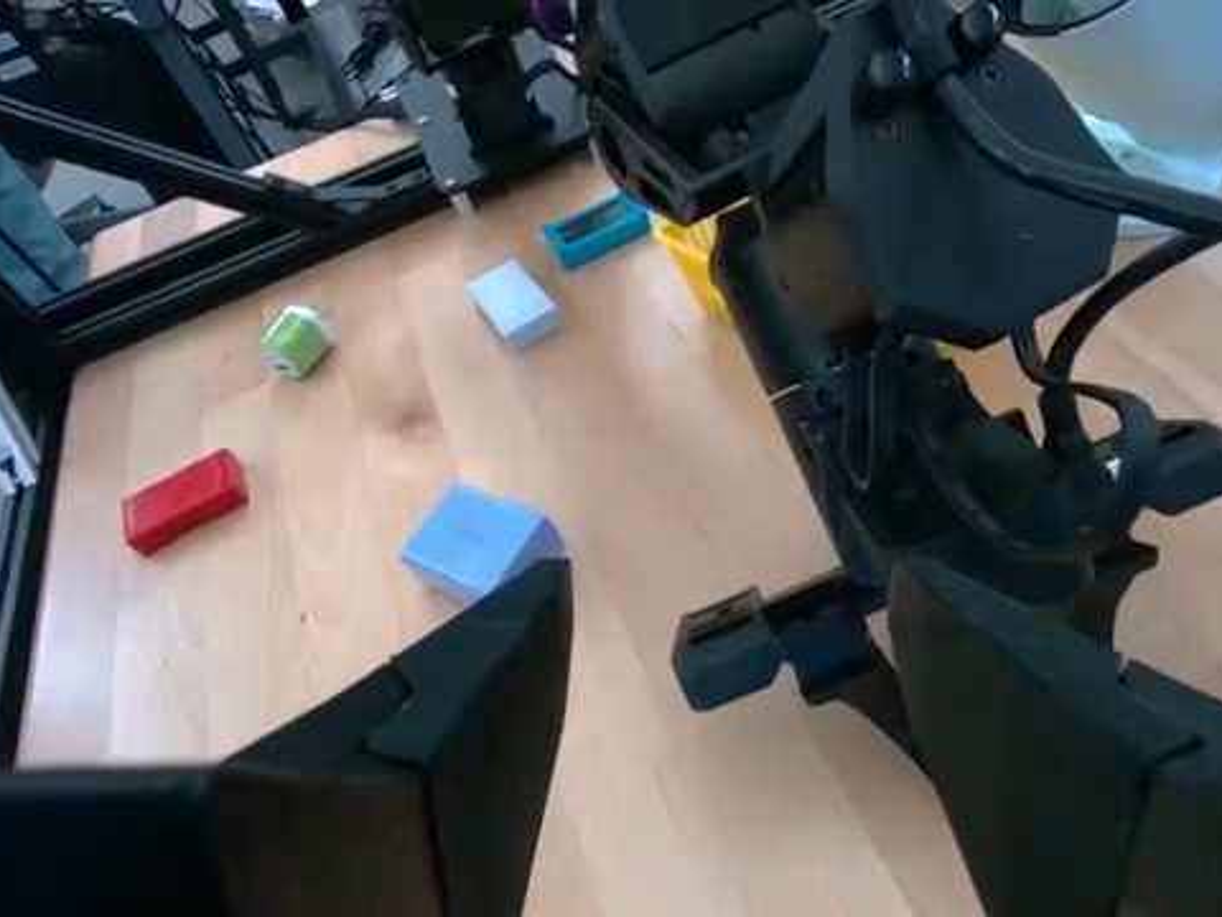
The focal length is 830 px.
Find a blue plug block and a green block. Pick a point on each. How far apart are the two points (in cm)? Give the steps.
Blue plug block: pixel (482, 536), depth ≈ 36.7 cm
Green block: pixel (296, 342), depth ≈ 49.8 cm
Gap across the image ≈ 17.6 cm
Depth gap = 49.8 − 36.7 = 13.1 cm
Distance = √(gap across the image² + depth gap²) = √(17.6² + 13.1²) = 21.9 cm
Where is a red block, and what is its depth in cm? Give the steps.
Location: (199, 492)
Edges: (125, 532), (240, 471)
Size in pixels = √((240 − 125)² + (532 − 471)²) = 130 px
Physical size ≈ 6.5 cm
Depth = focal length × physical size ÷ size in pixels = 830 × 6.5 ÷ 130 = 41.5 cm
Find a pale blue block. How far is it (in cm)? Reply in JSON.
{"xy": [518, 306], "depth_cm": 48.1}
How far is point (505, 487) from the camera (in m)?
0.418
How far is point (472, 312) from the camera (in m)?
0.514
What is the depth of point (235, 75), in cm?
266.4
